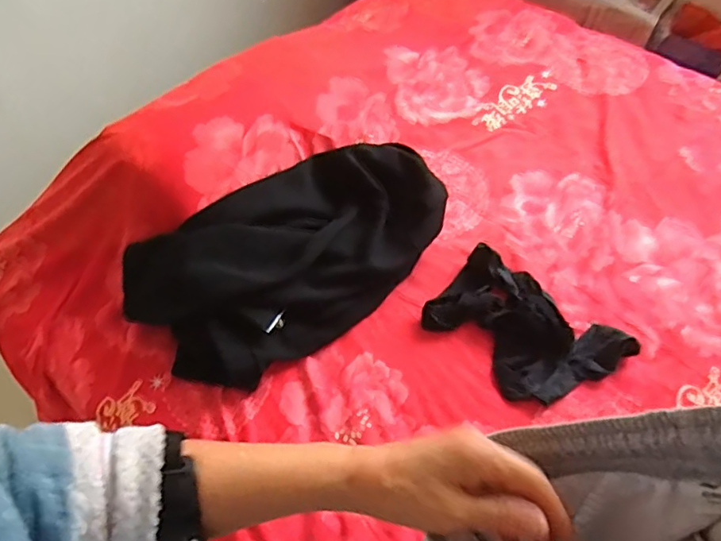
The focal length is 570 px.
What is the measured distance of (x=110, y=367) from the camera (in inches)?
39.69

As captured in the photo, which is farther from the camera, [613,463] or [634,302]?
[634,302]

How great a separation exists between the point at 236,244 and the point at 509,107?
84.5cm

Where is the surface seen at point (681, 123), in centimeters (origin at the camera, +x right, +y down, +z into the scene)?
(72.7, -33.4, 143.5)

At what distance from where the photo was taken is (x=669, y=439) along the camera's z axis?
0.34 meters

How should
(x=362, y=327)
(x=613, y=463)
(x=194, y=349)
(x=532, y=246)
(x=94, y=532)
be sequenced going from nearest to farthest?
(x=94, y=532)
(x=613, y=463)
(x=194, y=349)
(x=362, y=327)
(x=532, y=246)

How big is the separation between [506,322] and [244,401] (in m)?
0.49

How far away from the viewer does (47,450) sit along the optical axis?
28.0 cm

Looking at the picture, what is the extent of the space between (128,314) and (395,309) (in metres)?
0.51

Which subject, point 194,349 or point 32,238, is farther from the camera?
point 32,238

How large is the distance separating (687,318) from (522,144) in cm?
51.0

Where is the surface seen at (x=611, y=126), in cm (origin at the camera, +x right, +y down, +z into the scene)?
(57.0, -32.9, 142.2)

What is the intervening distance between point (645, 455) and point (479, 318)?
720 millimetres

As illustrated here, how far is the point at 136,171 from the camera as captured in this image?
102.0 centimetres

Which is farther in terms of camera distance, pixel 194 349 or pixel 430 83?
pixel 430 83

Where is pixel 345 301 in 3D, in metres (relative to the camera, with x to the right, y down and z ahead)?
(-0.032, 0.058, 1.059)

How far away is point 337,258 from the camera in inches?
41.59

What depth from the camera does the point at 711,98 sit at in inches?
59.50

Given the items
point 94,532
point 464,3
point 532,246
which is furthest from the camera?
point 464,3

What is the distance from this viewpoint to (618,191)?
1291mm

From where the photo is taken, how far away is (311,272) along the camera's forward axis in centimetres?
102.6

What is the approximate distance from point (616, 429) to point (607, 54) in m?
1.49

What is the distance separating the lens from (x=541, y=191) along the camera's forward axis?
1.29 meters
